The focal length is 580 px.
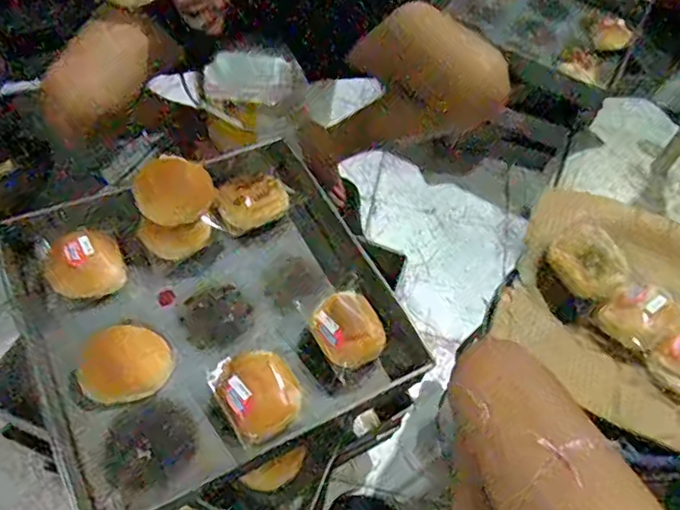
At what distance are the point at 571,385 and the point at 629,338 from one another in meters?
0.10

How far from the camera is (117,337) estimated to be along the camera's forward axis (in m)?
0.72

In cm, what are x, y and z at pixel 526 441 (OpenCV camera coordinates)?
(16.2, 16.2, 49.9)

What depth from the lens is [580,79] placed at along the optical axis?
1229 millimetres

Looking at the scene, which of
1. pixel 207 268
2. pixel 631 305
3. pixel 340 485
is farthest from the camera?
pixel 340 485

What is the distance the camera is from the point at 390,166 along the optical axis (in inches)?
54.29

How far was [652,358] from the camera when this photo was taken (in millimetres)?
709

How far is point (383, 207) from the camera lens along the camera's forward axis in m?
1.32

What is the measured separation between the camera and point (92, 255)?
0.75 metres

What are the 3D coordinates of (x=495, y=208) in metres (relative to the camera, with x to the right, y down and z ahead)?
(0.363, -0.108, 1.345)

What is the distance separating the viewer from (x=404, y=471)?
0.96 m

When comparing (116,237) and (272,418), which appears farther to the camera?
(116,237)

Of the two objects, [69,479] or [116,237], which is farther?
[116,237]

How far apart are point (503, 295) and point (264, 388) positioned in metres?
0.33

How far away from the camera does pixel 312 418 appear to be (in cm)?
66.3

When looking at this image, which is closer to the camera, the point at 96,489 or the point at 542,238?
the point at 96,489

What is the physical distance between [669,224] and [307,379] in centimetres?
55.2

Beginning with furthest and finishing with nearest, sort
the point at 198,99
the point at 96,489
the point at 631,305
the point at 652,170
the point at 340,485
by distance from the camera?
the point at 652,170
the point at 198,99
the point at 340,485
the point at 631,305
the point at 96,489

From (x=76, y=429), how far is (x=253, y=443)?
0.652ft

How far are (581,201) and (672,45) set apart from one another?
2.807 feet

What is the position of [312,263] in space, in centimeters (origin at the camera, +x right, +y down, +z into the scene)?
(-3.8, 1.1, 80.9)

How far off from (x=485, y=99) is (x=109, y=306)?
98.8 cm

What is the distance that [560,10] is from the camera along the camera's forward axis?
1.41 metres
